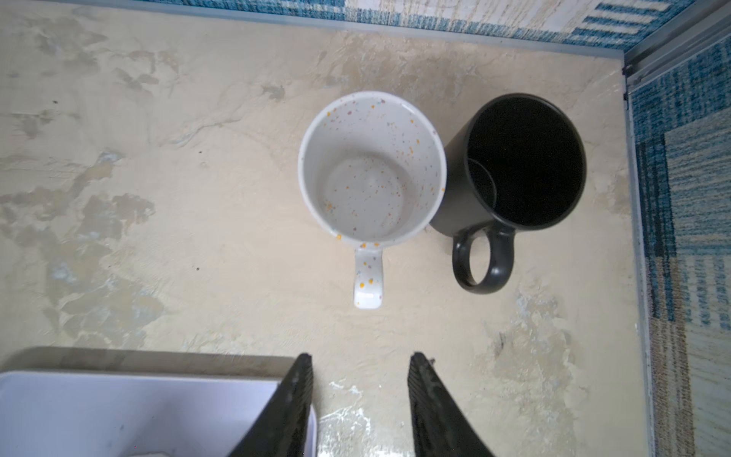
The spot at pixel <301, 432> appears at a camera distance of 7.9 cm.
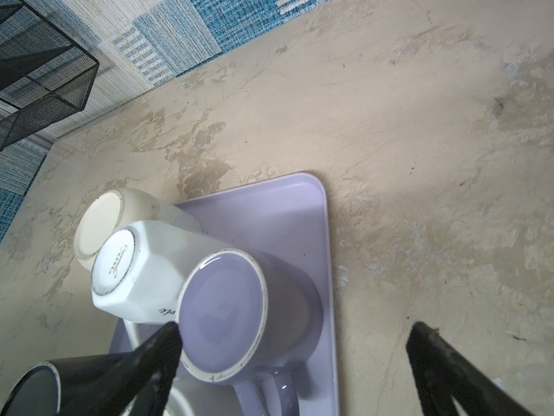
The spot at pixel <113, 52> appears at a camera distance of 52.2 cm.
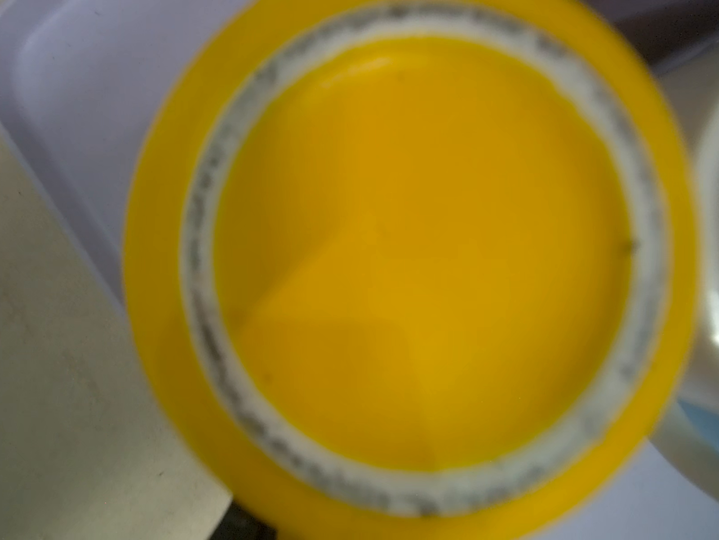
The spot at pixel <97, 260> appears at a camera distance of 11.3 cm.
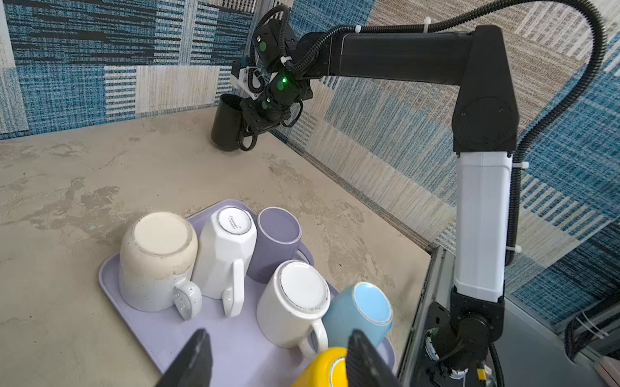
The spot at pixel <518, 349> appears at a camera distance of 60.0 cm.
